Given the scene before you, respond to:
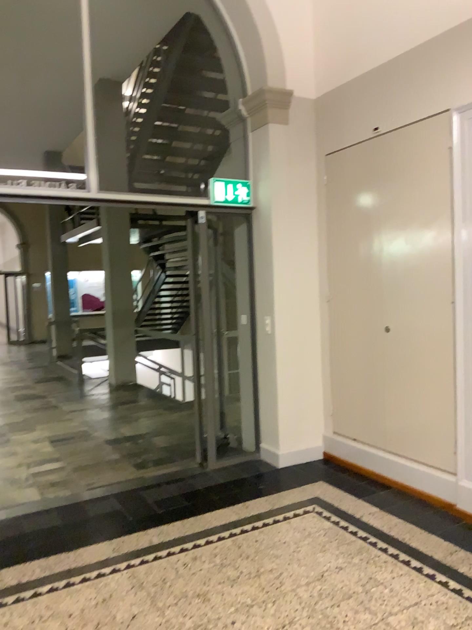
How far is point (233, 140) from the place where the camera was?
459 cm

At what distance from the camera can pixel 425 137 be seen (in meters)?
3.37

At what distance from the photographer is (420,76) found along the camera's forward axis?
3379 millimetres

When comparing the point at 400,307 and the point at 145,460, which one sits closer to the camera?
the point at 400,307

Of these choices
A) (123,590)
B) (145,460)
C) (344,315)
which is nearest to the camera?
(123,590)

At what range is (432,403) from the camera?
11.2 ft

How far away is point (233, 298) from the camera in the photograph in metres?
4.66

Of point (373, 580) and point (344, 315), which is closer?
point (373, 580)

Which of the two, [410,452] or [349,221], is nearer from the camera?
[410,452]

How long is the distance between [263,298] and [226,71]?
203 cm

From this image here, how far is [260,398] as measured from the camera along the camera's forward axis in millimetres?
4430

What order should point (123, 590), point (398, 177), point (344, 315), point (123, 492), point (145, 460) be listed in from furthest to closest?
point (145, 460) → point (344, 315) → point (123, 492) → point (398, 177) → point (123, 590)

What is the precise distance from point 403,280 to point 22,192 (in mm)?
2699

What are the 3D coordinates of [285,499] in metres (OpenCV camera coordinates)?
(0.35, 1.32, 3.61)

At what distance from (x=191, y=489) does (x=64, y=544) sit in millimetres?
1035

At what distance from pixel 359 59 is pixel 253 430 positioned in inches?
123

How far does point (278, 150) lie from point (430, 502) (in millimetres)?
2784

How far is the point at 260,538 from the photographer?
3.06 meters

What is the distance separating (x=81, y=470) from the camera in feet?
14.2

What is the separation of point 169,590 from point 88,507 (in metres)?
1.23

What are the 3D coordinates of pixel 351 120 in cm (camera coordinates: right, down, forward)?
(89, -142, 397)

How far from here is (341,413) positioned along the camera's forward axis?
4238 millimetres

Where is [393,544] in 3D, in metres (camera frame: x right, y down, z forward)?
(0.89, 1.32, 2.92)
